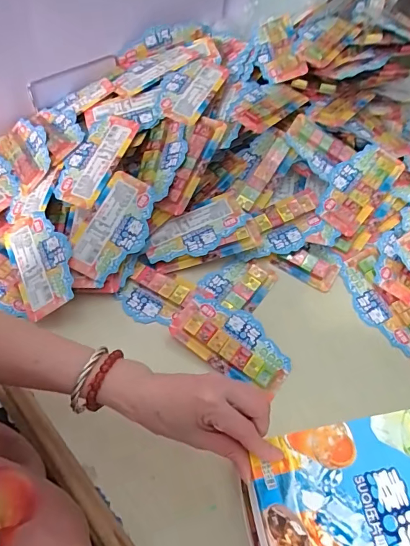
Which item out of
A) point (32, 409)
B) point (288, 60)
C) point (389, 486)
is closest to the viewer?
point (389, 486)

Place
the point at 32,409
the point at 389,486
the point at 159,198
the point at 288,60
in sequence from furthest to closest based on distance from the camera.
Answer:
the point at 288,60 > the point at 159,198 > the point at 32,409 > the point at 389,486

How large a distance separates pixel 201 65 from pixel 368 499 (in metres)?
0.591

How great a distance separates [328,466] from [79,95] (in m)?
0.601

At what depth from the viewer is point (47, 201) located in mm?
539

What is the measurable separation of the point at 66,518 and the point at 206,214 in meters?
0.389

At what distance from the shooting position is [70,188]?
54.0 centimetres

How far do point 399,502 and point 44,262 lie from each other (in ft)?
1.457

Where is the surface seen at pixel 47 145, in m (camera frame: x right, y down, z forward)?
(-0.220, -0.178, 0.566)

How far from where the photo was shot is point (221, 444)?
0.342 metres

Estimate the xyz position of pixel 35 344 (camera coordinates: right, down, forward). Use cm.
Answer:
(-14.7, 6.2, 35.4)

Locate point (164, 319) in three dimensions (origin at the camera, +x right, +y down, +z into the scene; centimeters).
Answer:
(-5.1, 5.8, 50.6)

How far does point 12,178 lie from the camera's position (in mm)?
581

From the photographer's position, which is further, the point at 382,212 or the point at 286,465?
the point at 382,212

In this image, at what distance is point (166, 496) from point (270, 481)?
0.133 metres

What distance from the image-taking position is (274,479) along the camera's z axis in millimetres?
334

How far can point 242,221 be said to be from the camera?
552 mm

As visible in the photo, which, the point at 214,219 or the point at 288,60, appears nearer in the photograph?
the point at 214,219

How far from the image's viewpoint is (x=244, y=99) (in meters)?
0.588

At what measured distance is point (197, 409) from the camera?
32.5 cm

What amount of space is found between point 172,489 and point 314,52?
2.057 ft

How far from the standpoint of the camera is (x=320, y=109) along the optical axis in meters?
0.624
